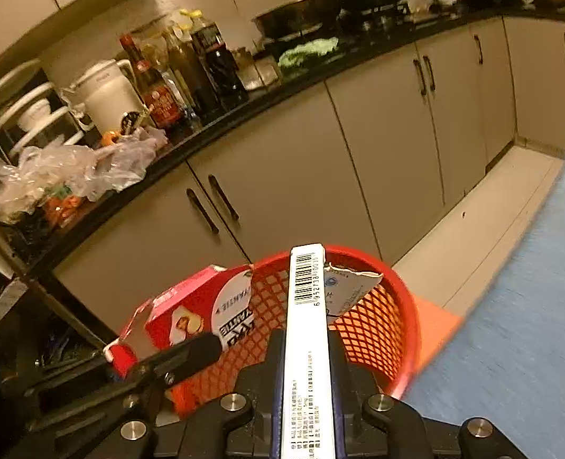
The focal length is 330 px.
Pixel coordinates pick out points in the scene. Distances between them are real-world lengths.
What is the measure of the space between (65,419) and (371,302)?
0.238 m

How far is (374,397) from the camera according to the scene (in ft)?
0.257

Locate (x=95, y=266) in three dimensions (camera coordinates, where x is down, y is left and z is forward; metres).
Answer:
(0.073, 0.412, 0.626)

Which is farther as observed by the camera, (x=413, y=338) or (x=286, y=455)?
(x=413, y=338)

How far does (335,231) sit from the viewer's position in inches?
37.26

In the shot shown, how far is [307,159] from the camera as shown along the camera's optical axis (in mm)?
808

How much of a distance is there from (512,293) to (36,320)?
1001 millimetres

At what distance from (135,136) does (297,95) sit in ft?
1.250

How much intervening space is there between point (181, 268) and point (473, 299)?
91.2cm

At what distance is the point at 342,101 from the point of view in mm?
795

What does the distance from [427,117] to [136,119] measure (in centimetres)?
90.4

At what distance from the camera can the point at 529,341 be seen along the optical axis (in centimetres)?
15.4

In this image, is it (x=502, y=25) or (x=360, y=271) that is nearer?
(x=360, y=271)

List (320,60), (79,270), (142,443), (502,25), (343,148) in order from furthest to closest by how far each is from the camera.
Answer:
(502,25) > (343,148) > (320,60) > (79,270) > (142,443)

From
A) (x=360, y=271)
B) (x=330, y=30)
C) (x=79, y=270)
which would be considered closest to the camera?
(x=360, y=271)

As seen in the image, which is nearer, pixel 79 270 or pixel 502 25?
pixel 79 270

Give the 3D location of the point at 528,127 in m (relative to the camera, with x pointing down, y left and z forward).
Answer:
(-0.569, -1.278, 1.282)

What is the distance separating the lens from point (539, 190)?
44.47 inches

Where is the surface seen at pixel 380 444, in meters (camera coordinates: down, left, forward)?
(0.053, -0.024, 0.064)

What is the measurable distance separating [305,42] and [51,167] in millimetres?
817

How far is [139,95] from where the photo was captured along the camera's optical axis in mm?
724

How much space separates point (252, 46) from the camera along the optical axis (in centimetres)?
110.2

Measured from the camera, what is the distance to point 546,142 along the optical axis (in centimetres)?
123.3
